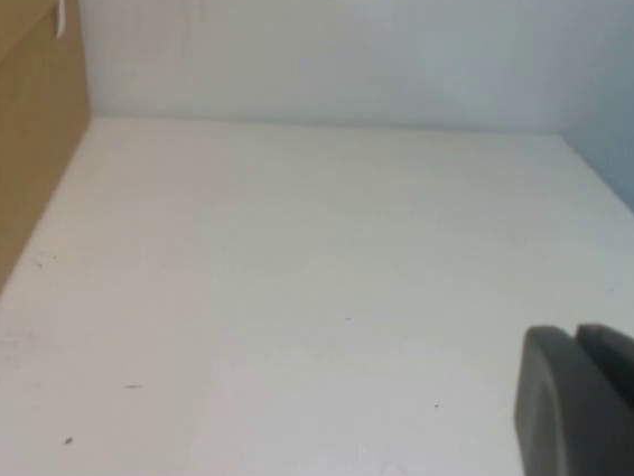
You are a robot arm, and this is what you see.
<question>How far from the camera would you say the spot at pixel [111, 271] is (centimetres)? A rough figure will do.</question>
<answer>48 centimeters</answer>
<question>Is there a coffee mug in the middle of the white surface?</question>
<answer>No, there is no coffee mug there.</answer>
<question>Is the distance from the camera to the spot at pixel [552, 100] greater than the distance to the spot at pixel [374, 400]? Yes or no?</question>
<answer>yes</answer>
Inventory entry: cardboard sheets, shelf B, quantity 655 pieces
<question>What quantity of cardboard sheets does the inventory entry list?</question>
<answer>The entry lists 655 pieces.</answer>
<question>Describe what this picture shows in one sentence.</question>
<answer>A mostly empty white surface with a few small dark marks is bordered by pale walls, with a brown panel at the left edge and a dark gripper part at the lower right.</answer>
<question>I'm checking: the spot at pixel [175, 93] further than 150 centimeters from the camera? Yes or no?</question>
<answer>no</answer>
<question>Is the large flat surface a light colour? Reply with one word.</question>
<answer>Yes</answer>
<question>what depth is the point near [16, 137] at
In centimetres, please. A rough figure will do.</question>
<answer>48 centimeters</answer>
